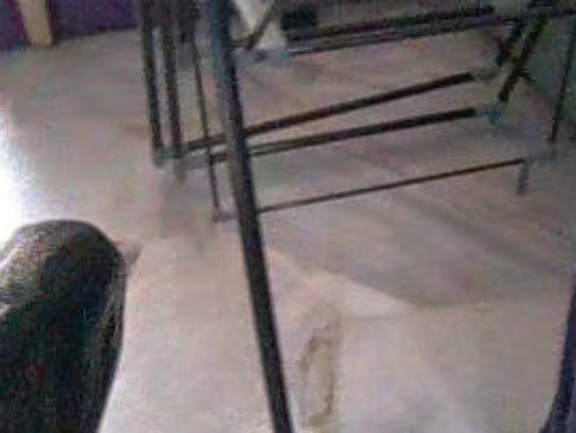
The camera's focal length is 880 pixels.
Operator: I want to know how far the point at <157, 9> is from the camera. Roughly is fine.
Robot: I'd say 1040 mm.
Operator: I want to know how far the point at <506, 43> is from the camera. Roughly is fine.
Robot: I'd say 1338 mm.
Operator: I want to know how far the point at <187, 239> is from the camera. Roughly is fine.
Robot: I'd say 1219 mm.
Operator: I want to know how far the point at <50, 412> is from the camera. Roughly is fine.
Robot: I'd say 78 mm.
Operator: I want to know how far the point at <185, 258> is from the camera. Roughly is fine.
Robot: I'd say 1191 mm.
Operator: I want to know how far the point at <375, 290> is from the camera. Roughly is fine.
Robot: I'd say 1130 mm.
